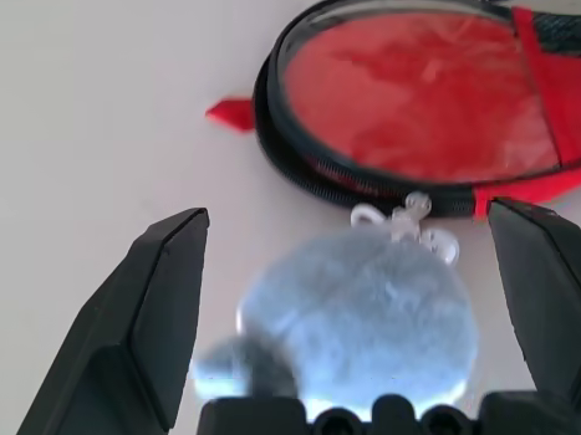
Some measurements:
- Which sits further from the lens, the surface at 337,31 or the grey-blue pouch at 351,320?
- the surface at 337,31
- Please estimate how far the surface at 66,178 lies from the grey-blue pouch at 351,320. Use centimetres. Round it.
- 18 centimetres
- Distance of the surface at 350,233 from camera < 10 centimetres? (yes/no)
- no
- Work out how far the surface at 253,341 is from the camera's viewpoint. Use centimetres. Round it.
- 16 centimetres
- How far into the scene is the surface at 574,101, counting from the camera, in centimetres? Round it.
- 27 centimetres
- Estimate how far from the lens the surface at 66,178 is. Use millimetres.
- 263 millimetres
